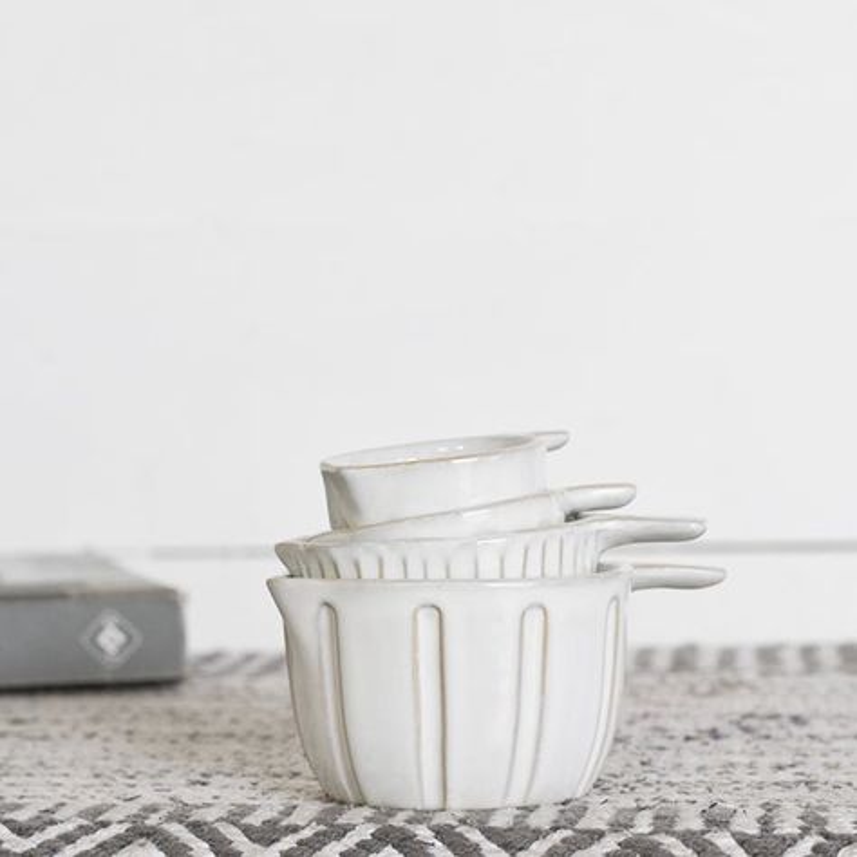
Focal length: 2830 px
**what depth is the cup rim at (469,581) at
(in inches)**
30.8 in

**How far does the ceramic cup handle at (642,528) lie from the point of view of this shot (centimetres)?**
81.5 cm

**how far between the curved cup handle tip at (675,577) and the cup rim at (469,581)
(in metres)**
0.089 m

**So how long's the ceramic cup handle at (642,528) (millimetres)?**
34 mm

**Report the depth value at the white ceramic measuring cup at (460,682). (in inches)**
30.9 in

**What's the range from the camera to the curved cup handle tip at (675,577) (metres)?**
0.845 m

